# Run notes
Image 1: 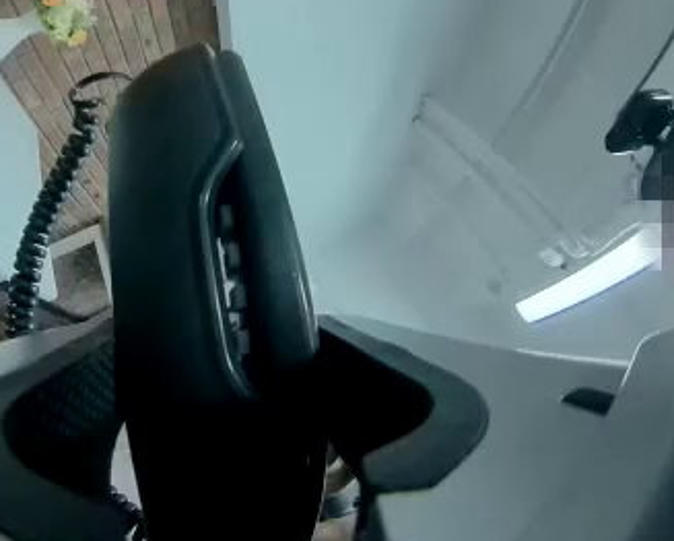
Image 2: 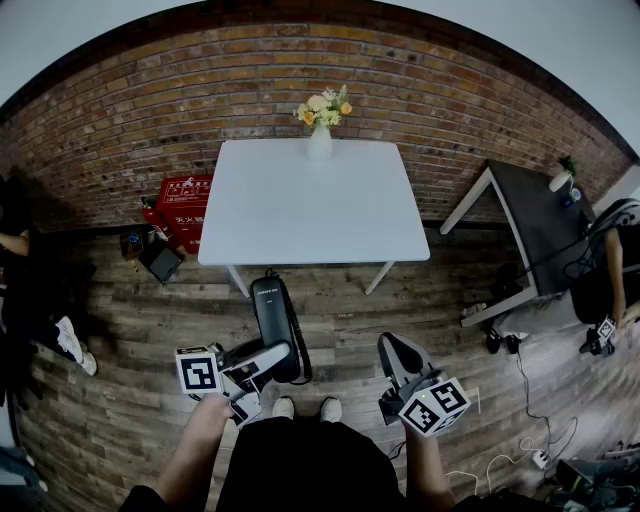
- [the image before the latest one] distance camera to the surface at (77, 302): 1.59m.
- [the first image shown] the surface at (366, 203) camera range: 2.85m.
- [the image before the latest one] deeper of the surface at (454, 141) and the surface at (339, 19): The surface at (454, 141).
